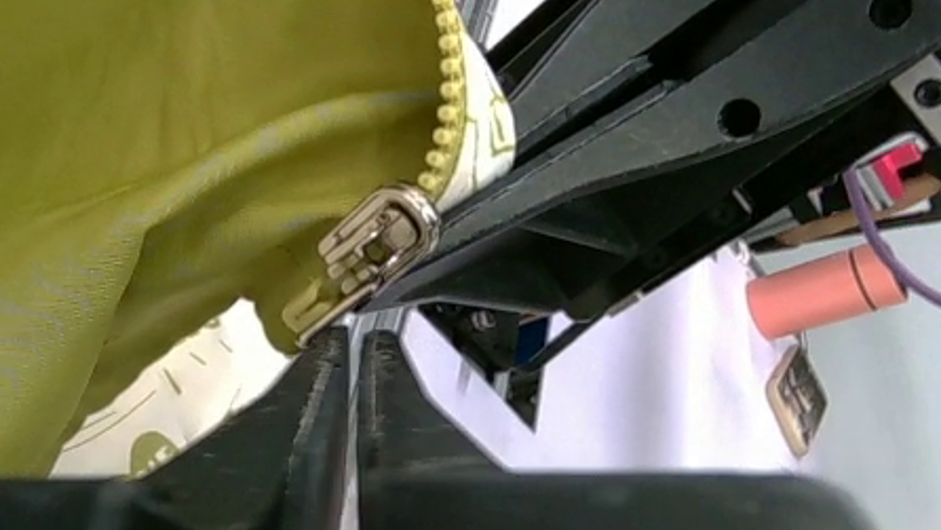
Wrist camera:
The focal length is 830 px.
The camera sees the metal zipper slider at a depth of five inches.
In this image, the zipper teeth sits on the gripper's right.
